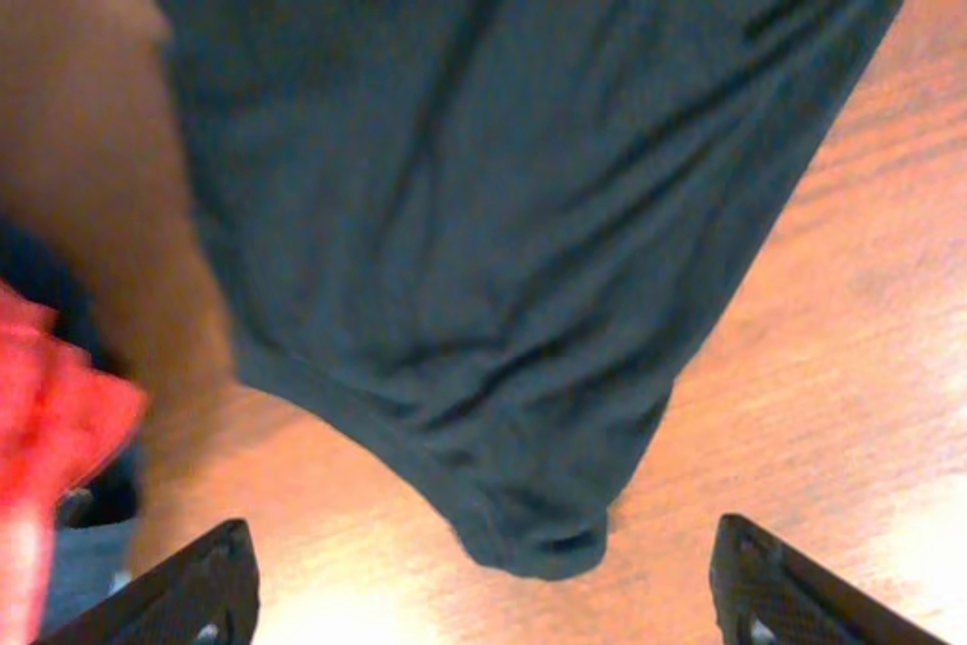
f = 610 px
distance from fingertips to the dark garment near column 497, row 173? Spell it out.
Twenty-three centimetres
